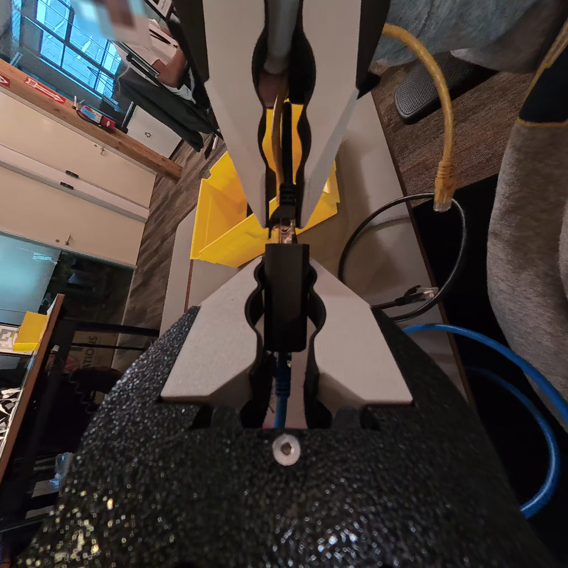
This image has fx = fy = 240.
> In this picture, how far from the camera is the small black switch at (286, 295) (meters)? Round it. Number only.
0.11
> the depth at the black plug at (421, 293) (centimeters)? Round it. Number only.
26
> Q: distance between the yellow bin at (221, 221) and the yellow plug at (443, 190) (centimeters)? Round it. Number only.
46
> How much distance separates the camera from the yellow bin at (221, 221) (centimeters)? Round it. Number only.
55
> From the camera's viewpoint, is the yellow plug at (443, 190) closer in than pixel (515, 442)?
Yes
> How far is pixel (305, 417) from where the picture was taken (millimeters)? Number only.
306
